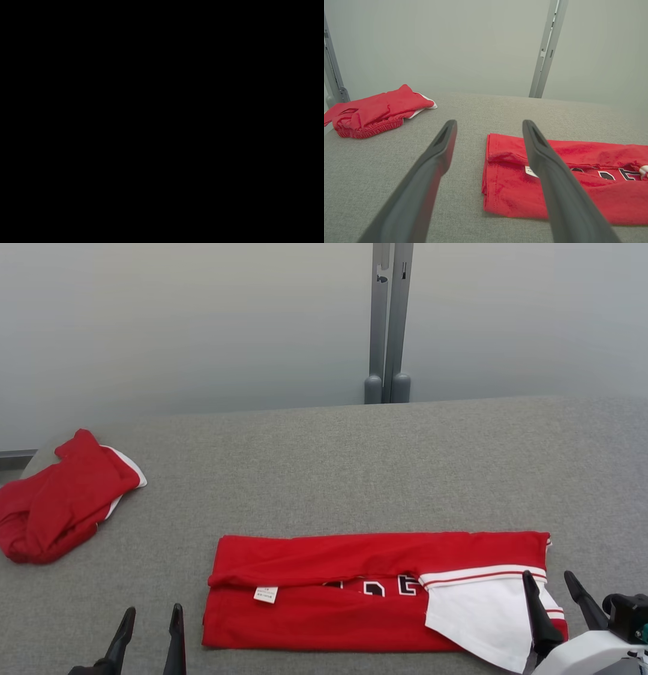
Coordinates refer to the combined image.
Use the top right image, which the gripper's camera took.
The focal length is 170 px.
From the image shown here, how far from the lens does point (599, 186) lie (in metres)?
0.25

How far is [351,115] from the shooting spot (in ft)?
1.02

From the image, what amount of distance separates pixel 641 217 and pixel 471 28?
0.79 meters

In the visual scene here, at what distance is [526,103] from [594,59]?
0.58 m

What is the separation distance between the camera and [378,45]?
0.73 m

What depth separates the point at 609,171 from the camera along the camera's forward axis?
0.949ft

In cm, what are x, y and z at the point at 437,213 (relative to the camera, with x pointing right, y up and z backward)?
(-6.3, -11.8, -21.4)

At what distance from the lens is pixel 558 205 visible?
6.3cm

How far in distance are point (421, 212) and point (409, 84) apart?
2.896 ft

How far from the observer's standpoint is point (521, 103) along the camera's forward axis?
49.7cm

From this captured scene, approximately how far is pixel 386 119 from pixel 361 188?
0.483 feet

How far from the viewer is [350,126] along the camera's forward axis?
0.940ft

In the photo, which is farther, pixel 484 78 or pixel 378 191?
pixel 484 78

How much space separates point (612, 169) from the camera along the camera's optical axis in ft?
0.96

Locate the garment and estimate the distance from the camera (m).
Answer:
[587,175], 0.264 m

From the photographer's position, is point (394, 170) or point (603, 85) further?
point (603, 85)

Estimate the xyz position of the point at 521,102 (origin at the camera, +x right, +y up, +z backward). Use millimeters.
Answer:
(109, 58, -508)
